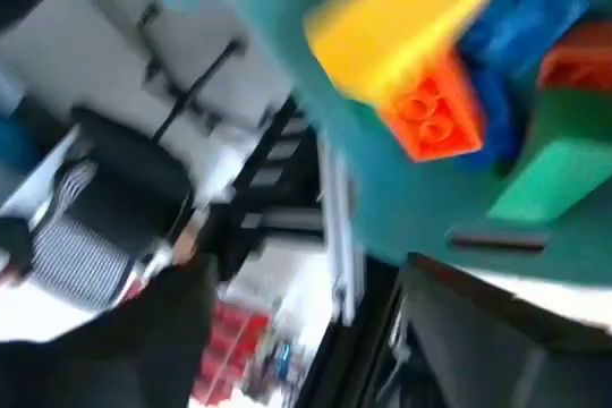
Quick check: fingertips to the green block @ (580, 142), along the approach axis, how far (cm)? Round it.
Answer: 4 cm
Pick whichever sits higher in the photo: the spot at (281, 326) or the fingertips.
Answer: the fingertips
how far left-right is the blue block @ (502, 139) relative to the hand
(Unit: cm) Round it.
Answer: 10 cm right
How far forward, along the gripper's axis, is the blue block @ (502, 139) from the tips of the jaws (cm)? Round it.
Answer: 8 cm
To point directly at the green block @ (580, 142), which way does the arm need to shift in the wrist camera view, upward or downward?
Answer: up
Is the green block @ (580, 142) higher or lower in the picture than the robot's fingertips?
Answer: higher
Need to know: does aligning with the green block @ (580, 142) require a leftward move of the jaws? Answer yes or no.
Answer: no
